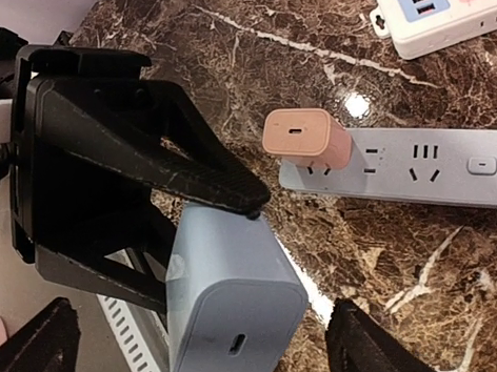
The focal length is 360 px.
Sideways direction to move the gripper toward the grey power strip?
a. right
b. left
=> a
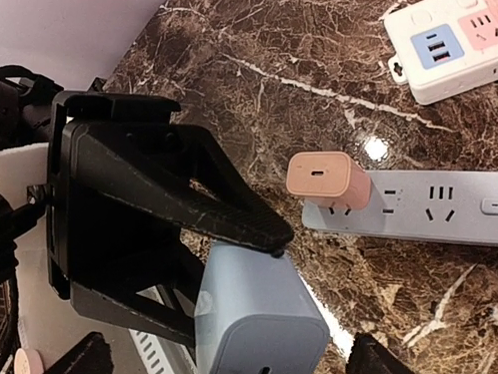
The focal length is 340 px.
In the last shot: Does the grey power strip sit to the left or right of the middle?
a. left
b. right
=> b
